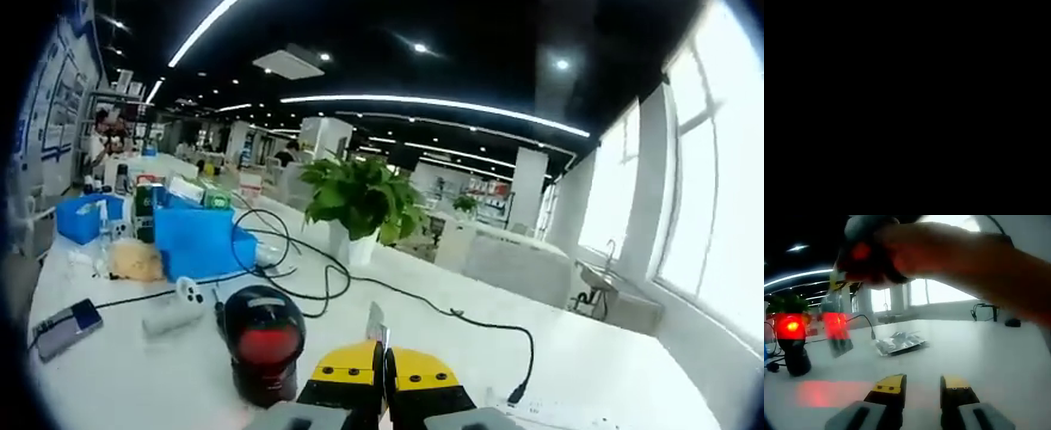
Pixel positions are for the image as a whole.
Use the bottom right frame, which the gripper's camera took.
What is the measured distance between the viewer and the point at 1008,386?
93 millimetres

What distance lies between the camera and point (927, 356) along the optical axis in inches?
10.87

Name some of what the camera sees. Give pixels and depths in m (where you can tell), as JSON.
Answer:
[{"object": "silver packet", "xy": [900, 343], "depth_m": 0.378}, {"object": "sheet pack", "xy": [838, 328]}, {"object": "red-glowing scanner", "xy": [791, 341]}, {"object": "white counter", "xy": [987, 358], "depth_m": 0.197}]

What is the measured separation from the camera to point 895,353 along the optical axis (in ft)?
1.089

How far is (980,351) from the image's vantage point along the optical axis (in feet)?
0.784

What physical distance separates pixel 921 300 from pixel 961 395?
6.955 feet

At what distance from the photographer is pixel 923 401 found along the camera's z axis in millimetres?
123

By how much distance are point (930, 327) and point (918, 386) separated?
0.570m

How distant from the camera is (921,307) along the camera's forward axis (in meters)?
2.123

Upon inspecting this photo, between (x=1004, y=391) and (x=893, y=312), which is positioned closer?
(x=1004, y=391)

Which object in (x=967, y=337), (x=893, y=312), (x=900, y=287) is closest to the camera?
(x=967, y=337)

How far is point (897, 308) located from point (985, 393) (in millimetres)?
2702

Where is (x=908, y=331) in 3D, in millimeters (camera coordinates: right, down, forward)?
(5, 54, 703)

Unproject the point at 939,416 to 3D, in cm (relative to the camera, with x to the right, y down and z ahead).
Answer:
(3.3, 10.3, 9.1)

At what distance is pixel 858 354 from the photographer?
0.362m

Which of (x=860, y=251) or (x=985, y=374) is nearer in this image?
(x=860, y=251)

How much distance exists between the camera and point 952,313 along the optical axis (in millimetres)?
1556

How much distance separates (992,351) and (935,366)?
0.157 metres
